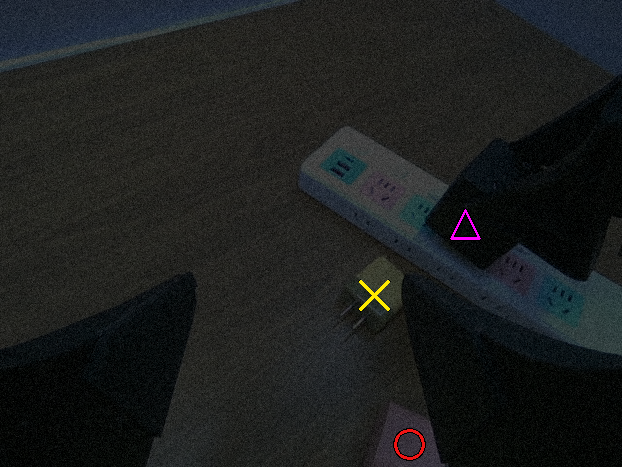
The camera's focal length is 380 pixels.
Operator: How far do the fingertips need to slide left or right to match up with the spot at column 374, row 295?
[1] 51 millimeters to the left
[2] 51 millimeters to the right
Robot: 2
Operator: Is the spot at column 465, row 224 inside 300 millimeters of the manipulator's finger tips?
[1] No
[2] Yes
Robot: 2
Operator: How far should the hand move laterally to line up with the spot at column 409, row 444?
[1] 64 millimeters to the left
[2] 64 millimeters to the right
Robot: 2
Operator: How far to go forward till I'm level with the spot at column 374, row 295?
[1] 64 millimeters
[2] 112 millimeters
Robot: 1
